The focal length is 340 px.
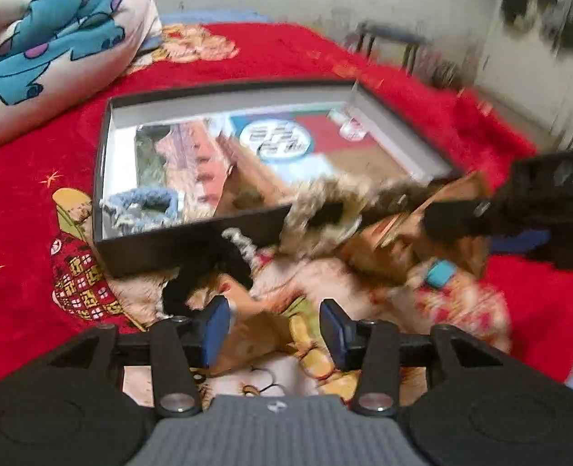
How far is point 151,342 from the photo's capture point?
0.084 meters

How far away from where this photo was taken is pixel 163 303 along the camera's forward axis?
8.10 inches

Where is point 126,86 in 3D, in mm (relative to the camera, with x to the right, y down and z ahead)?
(-238, -218, 432)

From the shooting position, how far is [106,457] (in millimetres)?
41

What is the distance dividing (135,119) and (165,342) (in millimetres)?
332

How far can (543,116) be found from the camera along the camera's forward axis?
6.817 ft

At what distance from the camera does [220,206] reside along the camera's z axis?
23.6cm

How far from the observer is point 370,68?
59.4 centimetres

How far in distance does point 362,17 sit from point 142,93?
159.8cm

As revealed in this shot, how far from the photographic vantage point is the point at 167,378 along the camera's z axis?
68 mm

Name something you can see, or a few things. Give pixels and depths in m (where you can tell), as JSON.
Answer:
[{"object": "blue scrunchie", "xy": [141, 205], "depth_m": 0.258}, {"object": "rolled monster-print quilt", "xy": [9, 38]}, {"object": "shallow black box", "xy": [190, 238], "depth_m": 0.217}]

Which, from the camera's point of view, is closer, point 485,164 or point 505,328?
point 505,328

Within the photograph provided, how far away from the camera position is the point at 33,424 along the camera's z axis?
4.3 centimetres

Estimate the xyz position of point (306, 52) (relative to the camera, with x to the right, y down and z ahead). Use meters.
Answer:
(0.042, -0.356, 0.602)

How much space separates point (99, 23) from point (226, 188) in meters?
0.340

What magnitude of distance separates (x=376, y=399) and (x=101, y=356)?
6.7cm

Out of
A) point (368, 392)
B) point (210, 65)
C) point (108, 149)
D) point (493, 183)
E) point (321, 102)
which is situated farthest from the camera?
point (210, 65)

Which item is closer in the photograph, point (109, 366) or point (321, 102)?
point (109, 366)
